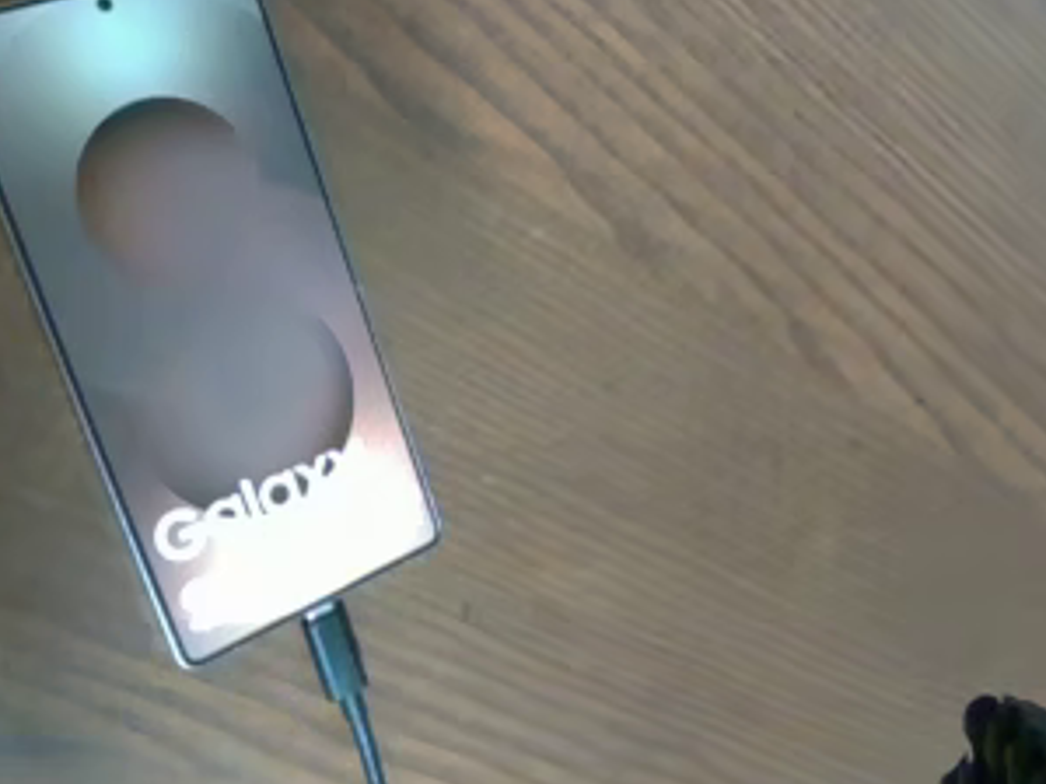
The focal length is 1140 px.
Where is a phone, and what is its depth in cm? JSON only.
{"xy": [120, 75], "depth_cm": 26.6}
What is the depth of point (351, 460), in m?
0.30
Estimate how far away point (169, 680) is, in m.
0.28
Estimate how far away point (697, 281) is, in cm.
37.1
